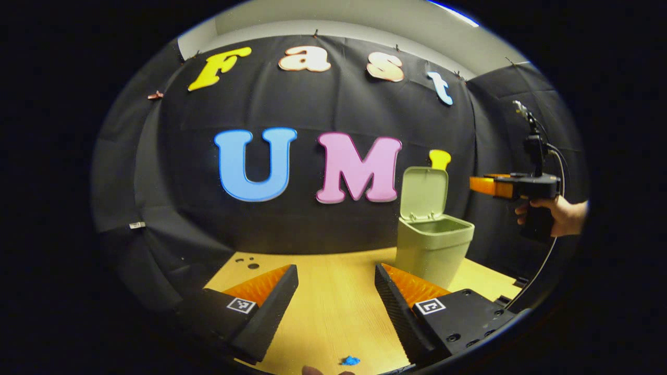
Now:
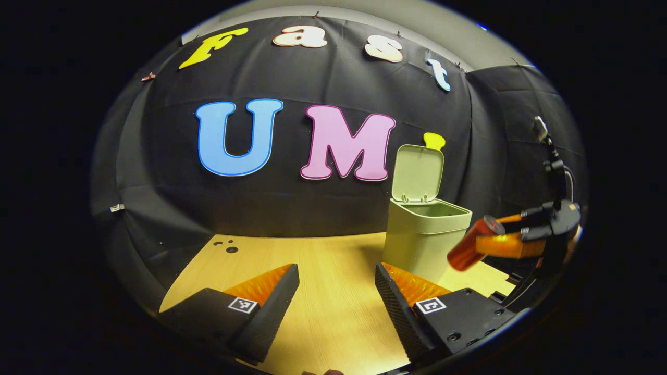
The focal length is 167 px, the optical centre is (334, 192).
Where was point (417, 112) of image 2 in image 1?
[421, 131]
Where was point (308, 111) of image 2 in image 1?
[320, 139]
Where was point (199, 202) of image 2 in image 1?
[221, 222]
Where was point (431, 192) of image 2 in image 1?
[438, 209]
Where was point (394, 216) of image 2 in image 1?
[402, 233]
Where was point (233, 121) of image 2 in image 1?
[251, 149]
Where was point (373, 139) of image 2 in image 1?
[381, 162]
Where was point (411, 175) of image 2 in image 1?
[418, 195]
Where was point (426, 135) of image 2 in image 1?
[432, 153]
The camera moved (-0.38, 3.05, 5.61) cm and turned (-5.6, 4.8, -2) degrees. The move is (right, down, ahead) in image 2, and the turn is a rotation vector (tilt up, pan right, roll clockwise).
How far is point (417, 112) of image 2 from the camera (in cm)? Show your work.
Match in image 1: (421, 131)
Lens distortion: too large to triangulate
Estimated depth ≈ 60.1 cm
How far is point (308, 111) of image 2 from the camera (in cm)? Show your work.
Match in image 1: (320, 139)
Lens distortion: too large to triangulate
Estimated depth ≈ 50.5 cm
